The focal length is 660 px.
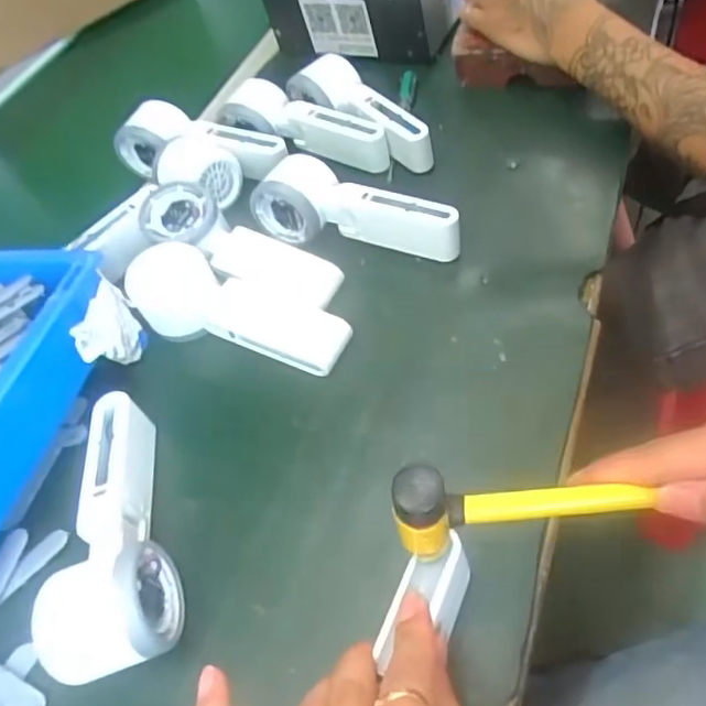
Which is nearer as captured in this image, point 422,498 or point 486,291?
point 422,498

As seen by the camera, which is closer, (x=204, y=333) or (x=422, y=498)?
(x=422, y=498)

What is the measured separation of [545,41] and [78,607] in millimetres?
535

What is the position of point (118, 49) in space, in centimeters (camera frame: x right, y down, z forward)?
(-31.3, -41.9, 94.1)

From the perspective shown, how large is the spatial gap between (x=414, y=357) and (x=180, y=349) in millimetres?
176

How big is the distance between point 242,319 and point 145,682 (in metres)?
0.228

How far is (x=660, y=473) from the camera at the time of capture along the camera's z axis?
0.289m

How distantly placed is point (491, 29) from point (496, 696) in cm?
53.8

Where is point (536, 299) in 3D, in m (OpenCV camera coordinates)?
(0.133, -0.039, 0.458)

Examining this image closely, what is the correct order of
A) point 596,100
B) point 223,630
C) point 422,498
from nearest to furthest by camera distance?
point 422,498 → point 223,630 → point 596,100

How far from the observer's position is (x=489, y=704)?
329 millimetres

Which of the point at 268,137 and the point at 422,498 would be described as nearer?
the point at 422,498

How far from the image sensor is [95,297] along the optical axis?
1.569 feet

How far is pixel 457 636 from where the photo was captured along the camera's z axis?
0.354 meters

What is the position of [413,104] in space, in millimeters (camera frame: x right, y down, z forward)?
(61, -243, 628)

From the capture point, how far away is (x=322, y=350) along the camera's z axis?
47.0 centimetres

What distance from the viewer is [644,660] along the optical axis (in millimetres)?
417

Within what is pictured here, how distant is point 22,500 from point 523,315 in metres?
0.354

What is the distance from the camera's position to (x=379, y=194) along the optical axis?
501 millimetres

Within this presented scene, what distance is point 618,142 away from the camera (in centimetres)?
54.5

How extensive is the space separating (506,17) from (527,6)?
2.3 cm

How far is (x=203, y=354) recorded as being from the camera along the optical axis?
0.505m

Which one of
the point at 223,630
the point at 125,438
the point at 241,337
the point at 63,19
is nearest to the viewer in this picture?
the point at 223,630
